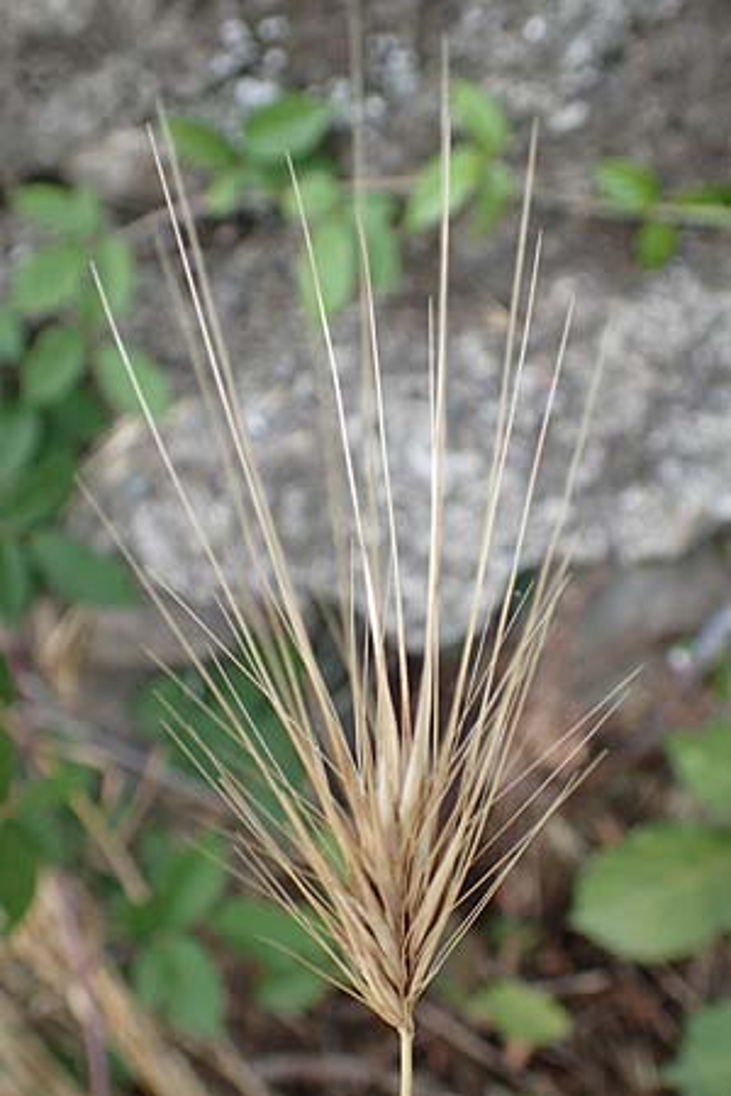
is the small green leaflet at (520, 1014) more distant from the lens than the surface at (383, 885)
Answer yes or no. Yes
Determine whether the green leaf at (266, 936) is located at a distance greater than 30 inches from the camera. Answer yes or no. No
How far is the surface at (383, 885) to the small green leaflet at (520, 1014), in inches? 8.0
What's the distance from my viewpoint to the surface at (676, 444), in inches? 17.3
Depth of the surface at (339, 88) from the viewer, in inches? 17.1
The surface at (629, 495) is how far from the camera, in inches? 17.4
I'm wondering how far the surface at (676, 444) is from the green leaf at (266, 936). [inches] 4.3
